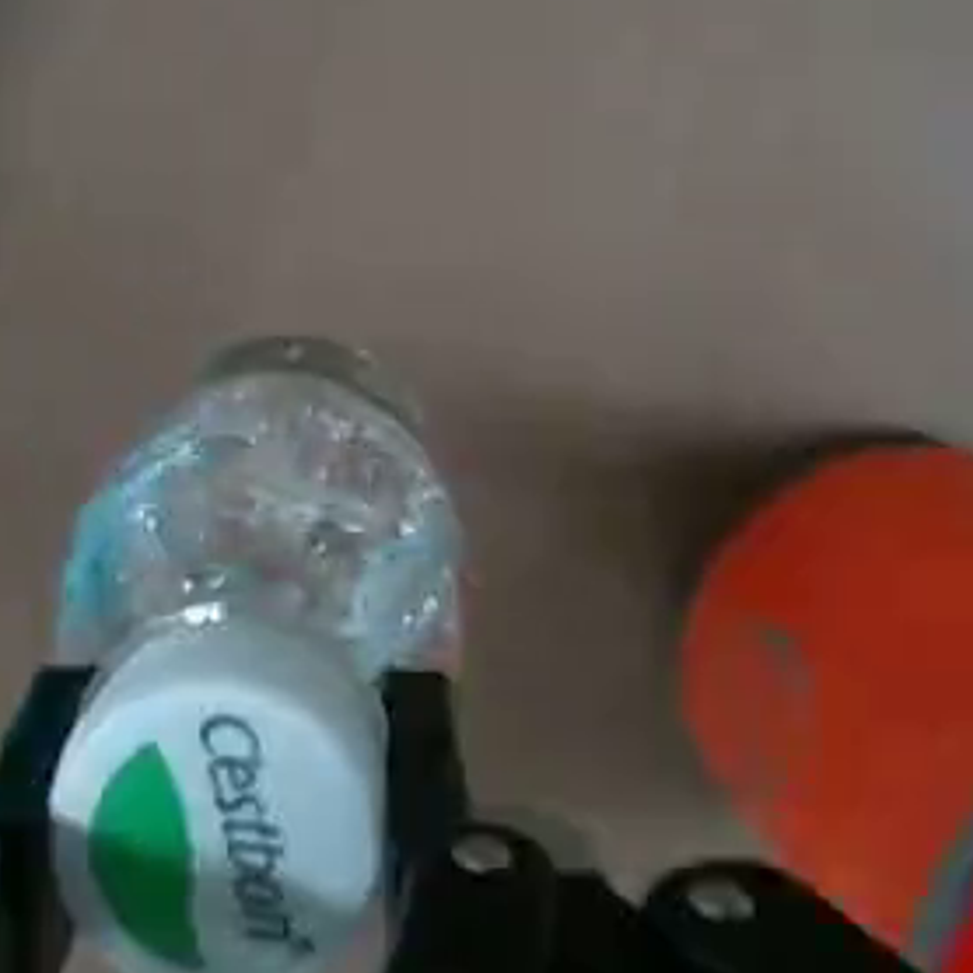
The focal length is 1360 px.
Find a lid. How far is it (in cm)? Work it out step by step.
Position in the image: (215, 806)
Edge pixels: (50, 808), (379, 808)
Size in pixels = 379 - 50 = 329 px
Real size ~ 3.0 cm
Depth = focal length * real size / size in pixels = 1360 * 3.0 / 329 = 12.4 cm
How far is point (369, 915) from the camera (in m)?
0.124
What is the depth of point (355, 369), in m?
0.208
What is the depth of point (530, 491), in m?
0.575
